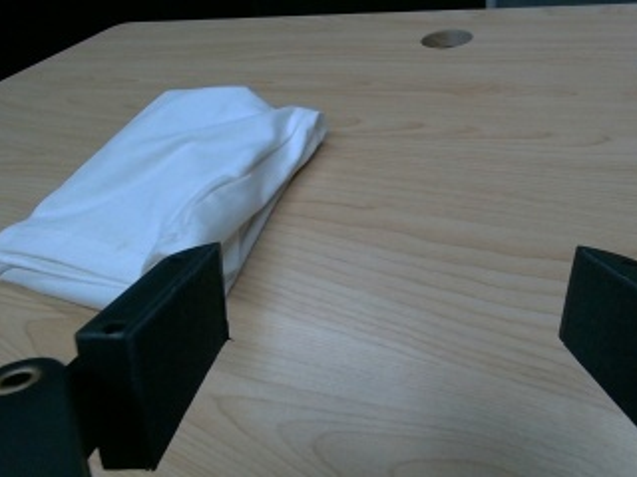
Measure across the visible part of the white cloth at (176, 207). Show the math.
Physical size ≈ 17.9 cm
Opposite edges: (68, 299), (294, 108)
Size in the image = sqrt((294 - 68)^2 + (299 - 108)^2) = 296 px
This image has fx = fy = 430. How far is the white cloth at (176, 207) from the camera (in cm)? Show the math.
Distance = focal length * physical size / size in the image = 430 * 17.9 / 296 = 26.0 cm
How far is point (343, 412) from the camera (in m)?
0.164
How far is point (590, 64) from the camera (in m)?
0.336
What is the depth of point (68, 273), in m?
0.224
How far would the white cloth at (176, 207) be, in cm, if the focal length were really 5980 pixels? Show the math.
Distance = focal length * physical size / size in the image = 5980 * 17.9 / 296 = 361.6 cm
